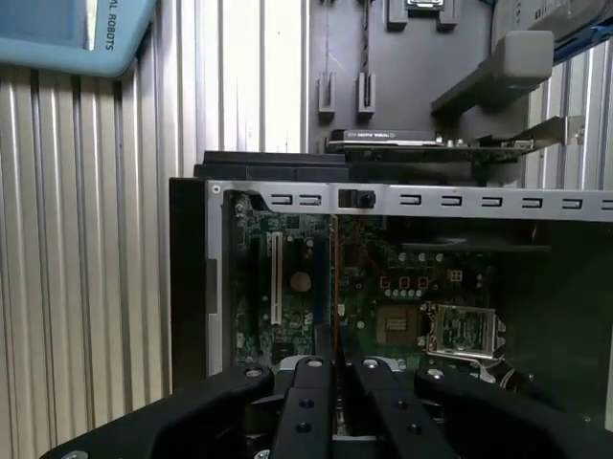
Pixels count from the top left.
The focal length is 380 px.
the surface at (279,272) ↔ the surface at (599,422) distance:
25.3 cm
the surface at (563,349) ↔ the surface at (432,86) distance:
24.7 cm
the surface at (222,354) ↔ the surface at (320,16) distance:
30.7 cm
